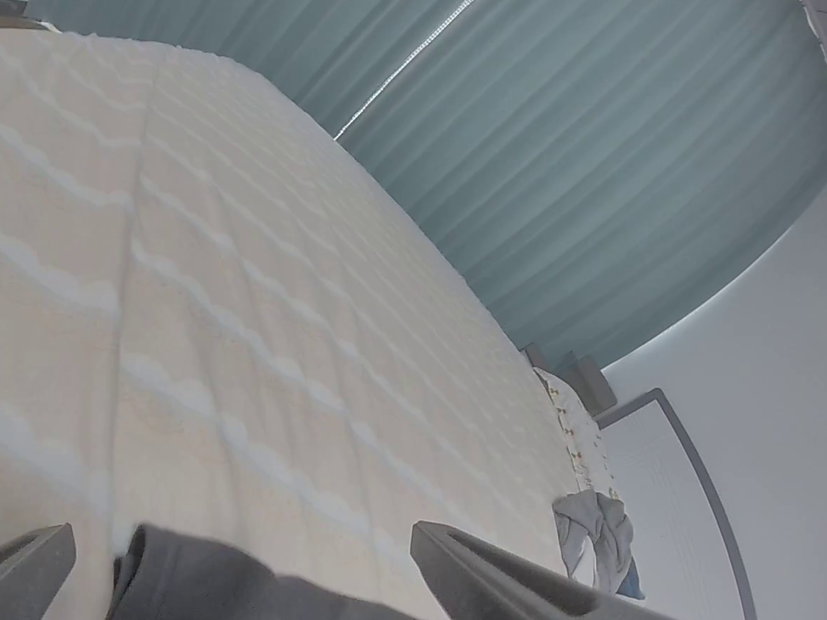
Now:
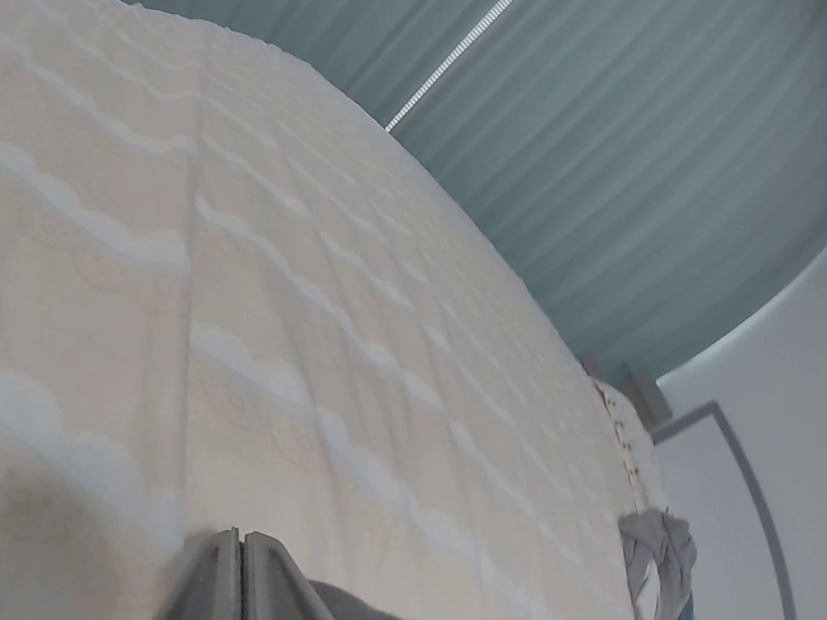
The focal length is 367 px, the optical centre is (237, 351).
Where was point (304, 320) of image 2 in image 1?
[217, 344]
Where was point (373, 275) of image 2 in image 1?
[290, 296]
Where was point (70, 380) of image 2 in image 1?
[36, 403]
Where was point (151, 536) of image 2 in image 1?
[94, 505]
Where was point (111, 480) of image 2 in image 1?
[66, 470]
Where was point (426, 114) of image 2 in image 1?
[376, 120]
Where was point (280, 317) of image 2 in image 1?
[196, 343]
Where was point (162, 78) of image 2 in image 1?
[108, 120]
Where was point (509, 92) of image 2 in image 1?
[457, 99]
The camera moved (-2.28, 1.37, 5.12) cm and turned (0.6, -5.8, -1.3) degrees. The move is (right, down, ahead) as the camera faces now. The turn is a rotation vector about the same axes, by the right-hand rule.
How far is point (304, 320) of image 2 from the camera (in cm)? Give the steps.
Match in image 1: (217, 344)
Lens distortion: small
Corrected for the turn = (217, 344) rotated by (-0.6, 5.8, 1.3) degrees = (254, 348)
Parallax in x = 254 - 304 = -50 px
Pixels from centre = 254 - 237 = 17 px
Depth = (focal length * move right - pixels from centre * move ahead) / parallax = (367 * (-2.28) - 17 * 5.12) / (-50) = (-836.76 - 87.04) / (-50) = -923.8 / (-50) = 18.5 cm
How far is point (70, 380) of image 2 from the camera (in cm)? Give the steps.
Match in image 1: (36, 403)
Lens distortion: too large to triangulate
Depth: about 10.2 cm
